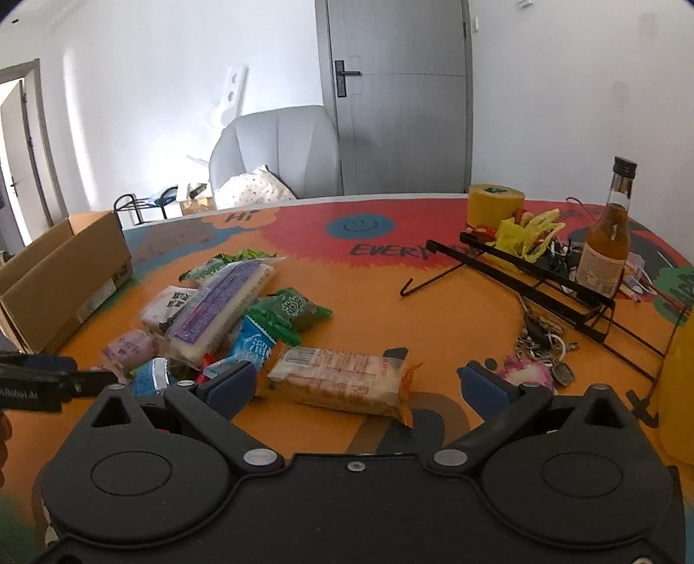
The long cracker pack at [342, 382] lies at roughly 19 cm from the camera.
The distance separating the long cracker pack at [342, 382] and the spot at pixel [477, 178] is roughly 185 cm.
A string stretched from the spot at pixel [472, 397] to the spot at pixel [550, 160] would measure 106 cm.
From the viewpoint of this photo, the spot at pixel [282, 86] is 165 cm away.
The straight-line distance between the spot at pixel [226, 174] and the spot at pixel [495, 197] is 94 cm.
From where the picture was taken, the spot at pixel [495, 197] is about 38 cm away.
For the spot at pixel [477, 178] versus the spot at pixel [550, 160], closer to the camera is the spot at pixel [550, 160].
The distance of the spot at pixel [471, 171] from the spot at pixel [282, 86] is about 127 cm.
